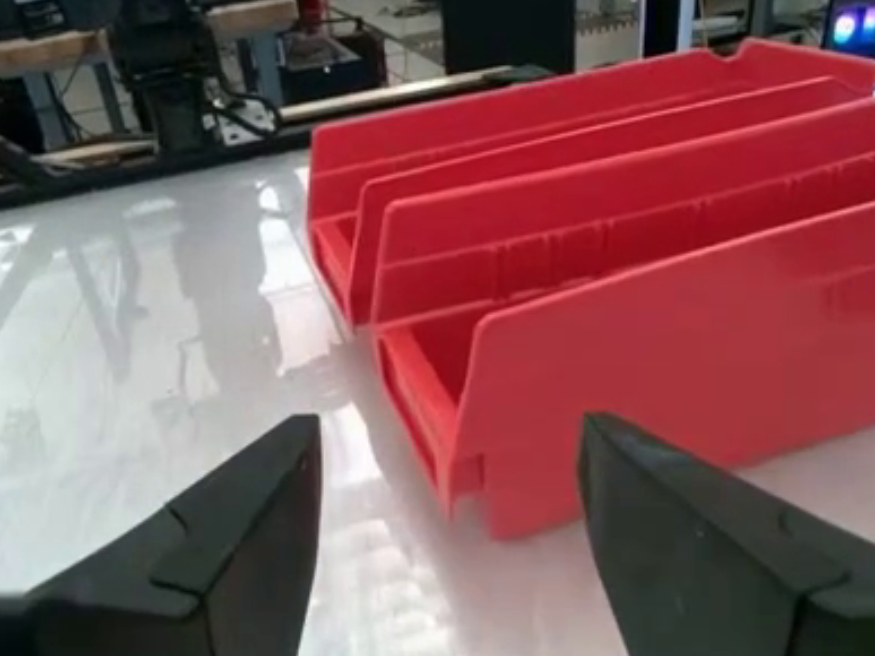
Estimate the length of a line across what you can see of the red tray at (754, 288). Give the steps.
Actual size ≈ 13.3 cm
Edges: (722, 136), (789, 447)
Apparent size = √((789 - 722)² + (447 - 136)²) = 318 px
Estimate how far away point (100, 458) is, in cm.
32.2
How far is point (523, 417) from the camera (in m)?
0.23
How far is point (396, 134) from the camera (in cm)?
41.1
